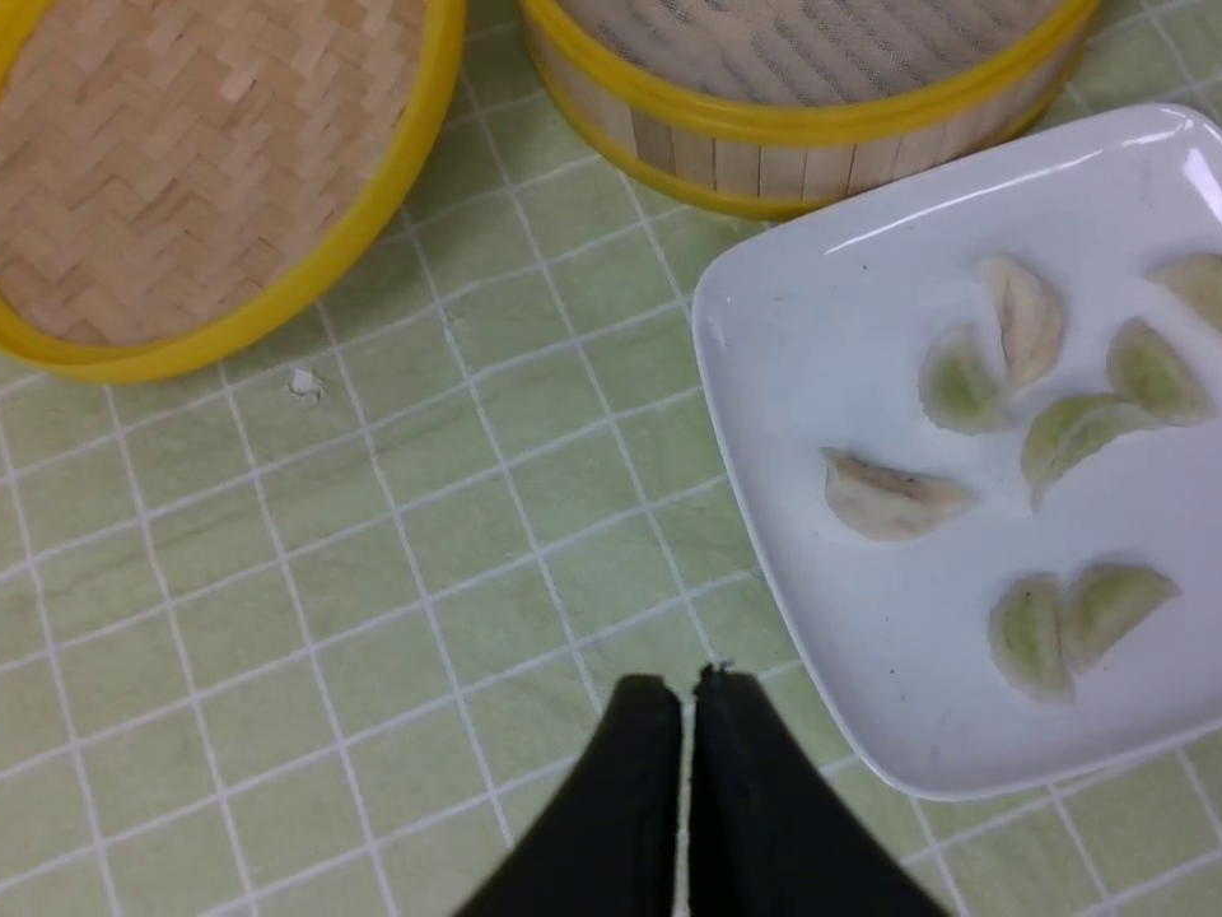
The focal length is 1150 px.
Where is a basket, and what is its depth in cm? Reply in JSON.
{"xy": [714, 116], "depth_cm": 42.9}
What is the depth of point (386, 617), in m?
0.452
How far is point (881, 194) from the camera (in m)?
0.467
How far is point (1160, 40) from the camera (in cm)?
50.0
